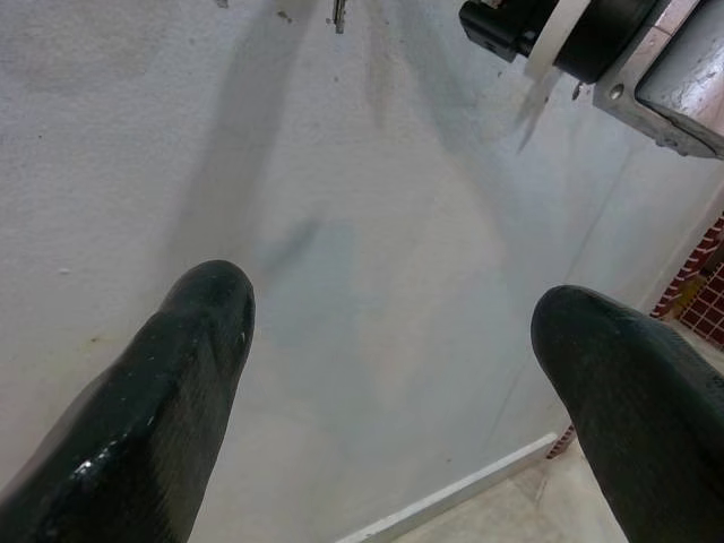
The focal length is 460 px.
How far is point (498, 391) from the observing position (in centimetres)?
73.8

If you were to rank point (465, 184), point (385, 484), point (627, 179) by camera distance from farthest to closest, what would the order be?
point (385, 484) → point (627, 179) → point (465, 184)

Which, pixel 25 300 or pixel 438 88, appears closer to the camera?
pixel 25 300

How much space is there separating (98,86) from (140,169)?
0.153 ft

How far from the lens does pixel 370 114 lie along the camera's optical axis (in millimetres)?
303

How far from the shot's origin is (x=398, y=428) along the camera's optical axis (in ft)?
2.042

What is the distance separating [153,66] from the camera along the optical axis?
0.226 metres

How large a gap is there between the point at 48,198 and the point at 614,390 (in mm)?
273

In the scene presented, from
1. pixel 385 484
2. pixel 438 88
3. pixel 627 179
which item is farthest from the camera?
pixel 385 484

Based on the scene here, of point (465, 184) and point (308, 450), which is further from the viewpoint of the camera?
point (308, 450)

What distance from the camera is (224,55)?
239 millimetres

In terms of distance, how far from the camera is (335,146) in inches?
11.99

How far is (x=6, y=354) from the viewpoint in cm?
28.2

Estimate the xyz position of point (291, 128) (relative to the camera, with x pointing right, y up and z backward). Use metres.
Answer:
(-0.046, 0.092, -0.282)

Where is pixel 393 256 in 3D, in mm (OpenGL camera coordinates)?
(24, 17, -400)

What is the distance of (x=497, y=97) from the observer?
1.149ft

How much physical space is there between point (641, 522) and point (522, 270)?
1.584 ft

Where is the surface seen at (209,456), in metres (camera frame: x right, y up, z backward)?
(-0.027, -0.031, -0.078)

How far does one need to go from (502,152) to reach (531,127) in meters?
0.033

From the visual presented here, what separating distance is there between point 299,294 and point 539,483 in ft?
3.045

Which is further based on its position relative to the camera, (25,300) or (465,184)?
(465,184)

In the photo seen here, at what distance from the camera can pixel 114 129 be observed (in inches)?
9.23

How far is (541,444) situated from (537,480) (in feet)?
0.301
